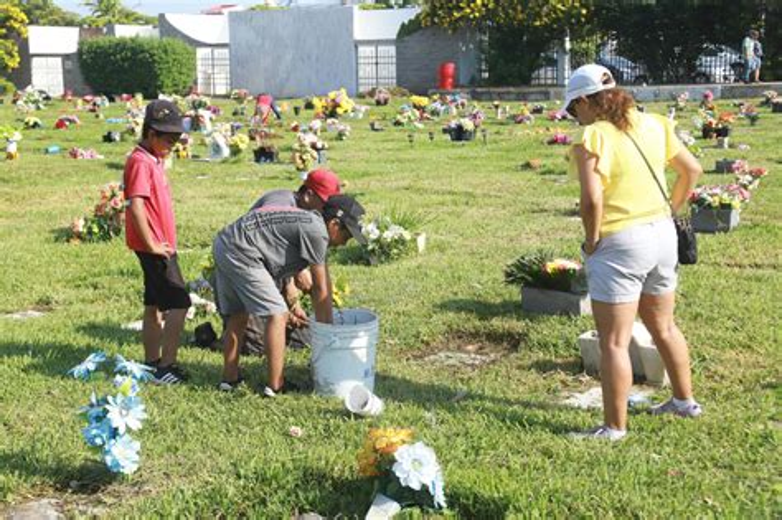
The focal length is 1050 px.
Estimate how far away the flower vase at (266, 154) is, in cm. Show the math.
Edges: (253, 154), (277, 154)
Physical size ≈ 37.1 cm
Size in the image = 277 - 253 = 24 px
Depth = focal length × physical size / size in the image = 1050 × 37.1 / 24 = 1623.1 cm
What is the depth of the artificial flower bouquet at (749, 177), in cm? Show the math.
Edges: (734, 181), (767, 172)
Physical size ≈ 38.0 cm
Size in the image = √((767 - 734)² + (181 - 172)²) = 34 px
Depth = focal length × physical size / size in the image = 1050 × 38.0 / 34 = 1173.5 cm
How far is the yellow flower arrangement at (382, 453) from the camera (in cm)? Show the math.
Edges: (405, 428), (359, 474)
Physical size ≈ 24.8 cm
Size in the image = √((405 - 359)² + (474 - 428)²) = 65 px
Depth = focal length × physical size / size in the image = 1050 × 24.8 / 65 = 400.6 cm
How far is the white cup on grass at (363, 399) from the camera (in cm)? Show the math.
Edges: (343, 401), (383, 401)
Physical size ≈ 19.3 cm
Size in the image = 383 - 343 = 40 px
Depth = focal length × physical size / size in the image = 1050 × 19.3 / 40 = 506.6 cm
